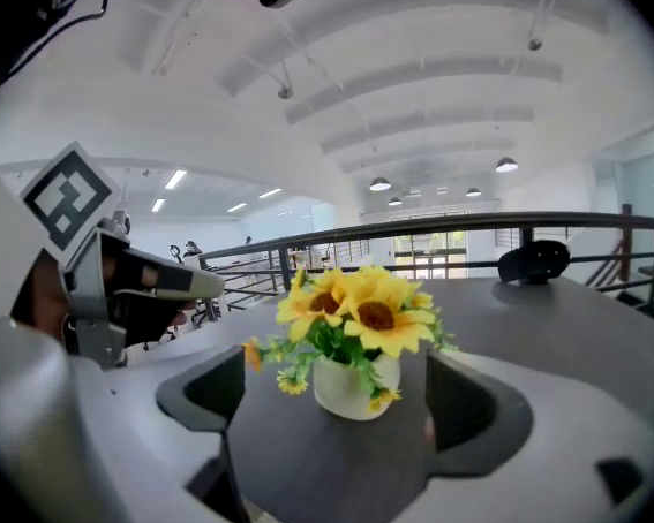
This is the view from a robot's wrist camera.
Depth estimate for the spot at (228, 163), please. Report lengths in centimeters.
About 215 cm
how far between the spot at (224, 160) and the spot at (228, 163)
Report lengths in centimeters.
About 8 cm
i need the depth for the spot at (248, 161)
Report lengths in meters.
About 2.46 m
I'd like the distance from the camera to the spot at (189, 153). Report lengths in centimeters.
About 163 cm
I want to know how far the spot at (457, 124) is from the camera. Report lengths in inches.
About 114 in
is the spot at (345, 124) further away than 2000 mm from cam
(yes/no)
Yes
